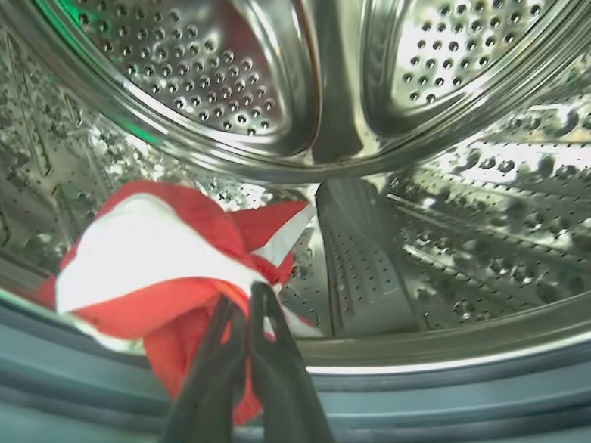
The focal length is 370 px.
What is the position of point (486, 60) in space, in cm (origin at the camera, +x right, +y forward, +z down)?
(15.1, 31.7, -12.7)

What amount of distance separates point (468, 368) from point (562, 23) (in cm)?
27.4

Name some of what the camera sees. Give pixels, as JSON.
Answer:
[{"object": "steel drum", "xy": [455, 155]}, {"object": "perforated steel paddle", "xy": [365, 267]}]

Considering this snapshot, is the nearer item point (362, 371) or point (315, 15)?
point (362, 371)

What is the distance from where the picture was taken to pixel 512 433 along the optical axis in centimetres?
12.7

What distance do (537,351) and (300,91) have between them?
27.8 centimetres

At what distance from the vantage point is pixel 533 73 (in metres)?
0.30

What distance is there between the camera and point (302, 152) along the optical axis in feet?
1.25

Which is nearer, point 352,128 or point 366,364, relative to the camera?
point 366,364

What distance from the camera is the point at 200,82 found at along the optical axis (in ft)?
1.09

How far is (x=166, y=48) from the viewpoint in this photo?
0.31 meters

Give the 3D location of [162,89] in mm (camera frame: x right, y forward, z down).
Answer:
(-120, 332, -118)

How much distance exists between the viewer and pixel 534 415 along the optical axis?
0.13m

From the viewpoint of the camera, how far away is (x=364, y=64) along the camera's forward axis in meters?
0.33

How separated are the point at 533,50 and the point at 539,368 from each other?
0.853 ft

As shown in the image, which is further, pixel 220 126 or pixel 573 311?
pixel 220 126

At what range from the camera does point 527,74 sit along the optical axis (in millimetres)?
299

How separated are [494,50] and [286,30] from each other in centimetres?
16.3
